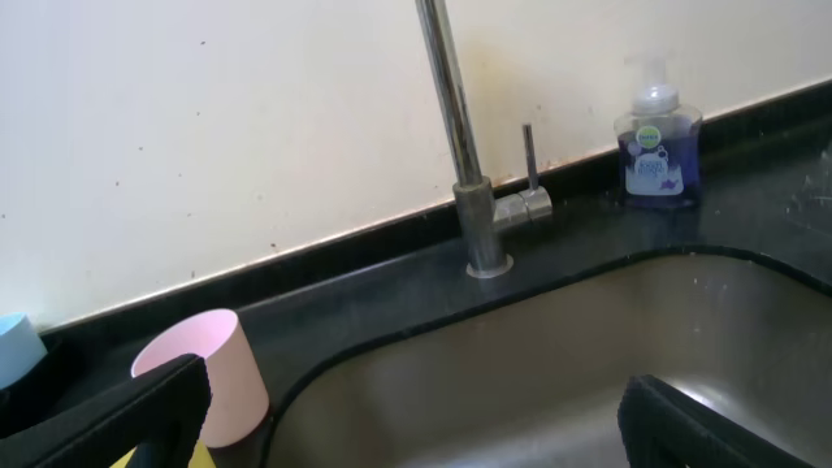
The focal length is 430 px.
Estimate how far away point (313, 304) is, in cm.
44.8
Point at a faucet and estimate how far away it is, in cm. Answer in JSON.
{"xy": [449, 130], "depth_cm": 37.1}
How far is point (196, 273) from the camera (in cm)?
48.3
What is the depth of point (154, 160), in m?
0.433
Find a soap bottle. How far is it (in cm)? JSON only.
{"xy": [659, 150], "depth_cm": 41.0}
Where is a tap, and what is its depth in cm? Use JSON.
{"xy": [445, 91], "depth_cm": 35.6}
